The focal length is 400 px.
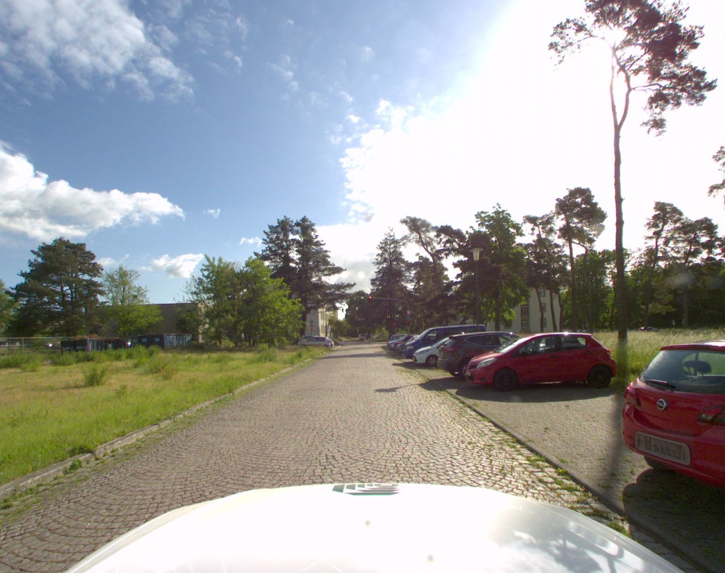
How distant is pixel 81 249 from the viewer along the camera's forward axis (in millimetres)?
70563

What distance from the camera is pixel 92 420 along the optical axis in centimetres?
692

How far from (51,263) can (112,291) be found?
12.5 m

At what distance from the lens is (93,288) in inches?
2883

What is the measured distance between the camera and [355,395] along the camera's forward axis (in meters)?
10.1

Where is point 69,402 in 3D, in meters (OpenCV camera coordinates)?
(-7.11, 2.79, 9.48)

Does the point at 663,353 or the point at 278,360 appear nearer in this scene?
the point at 663,353

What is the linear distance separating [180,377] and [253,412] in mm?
9018

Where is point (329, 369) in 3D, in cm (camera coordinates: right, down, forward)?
(-152, 387, 1858)

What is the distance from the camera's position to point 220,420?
746cm

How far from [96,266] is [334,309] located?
155 feet

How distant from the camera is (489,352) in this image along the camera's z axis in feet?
37.2

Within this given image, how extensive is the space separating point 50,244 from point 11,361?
56624 mm

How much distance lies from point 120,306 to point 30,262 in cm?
1367

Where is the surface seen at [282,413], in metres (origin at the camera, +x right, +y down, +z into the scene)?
(-1.61, 2.54, 7.87)

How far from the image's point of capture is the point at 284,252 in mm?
67775

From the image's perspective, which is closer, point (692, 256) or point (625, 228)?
point (625, 228)

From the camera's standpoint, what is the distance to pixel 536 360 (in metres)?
10.5

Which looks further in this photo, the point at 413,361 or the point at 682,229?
the point at 682,229

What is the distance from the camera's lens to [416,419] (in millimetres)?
6969

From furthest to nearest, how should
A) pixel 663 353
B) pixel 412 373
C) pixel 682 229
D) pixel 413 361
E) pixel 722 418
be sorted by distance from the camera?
1. pixel 682 229
2. pixel 413 361
3. pixel 412 373
4. pixel 663 353
5. pixel 722 418

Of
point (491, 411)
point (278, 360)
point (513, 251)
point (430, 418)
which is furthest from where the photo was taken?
point (513, 251)

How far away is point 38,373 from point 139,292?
55.9m
